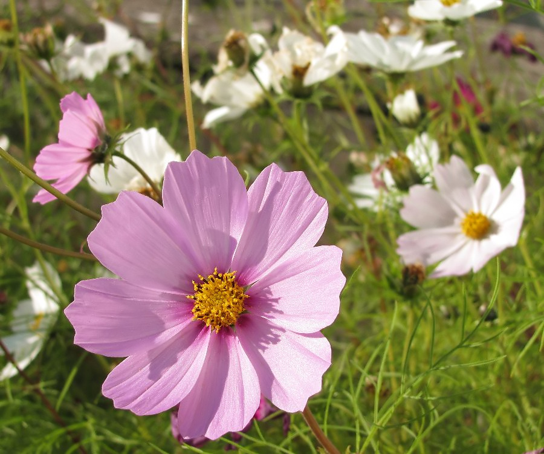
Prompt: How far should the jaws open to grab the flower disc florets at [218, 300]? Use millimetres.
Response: 17 mm.

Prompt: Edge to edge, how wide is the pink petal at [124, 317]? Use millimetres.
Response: 20 mm.

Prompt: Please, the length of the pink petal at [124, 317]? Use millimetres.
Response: 34 mm.

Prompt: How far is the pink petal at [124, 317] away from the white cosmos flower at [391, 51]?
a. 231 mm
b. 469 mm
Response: a.

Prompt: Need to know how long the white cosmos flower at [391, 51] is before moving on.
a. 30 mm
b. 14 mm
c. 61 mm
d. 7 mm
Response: c.

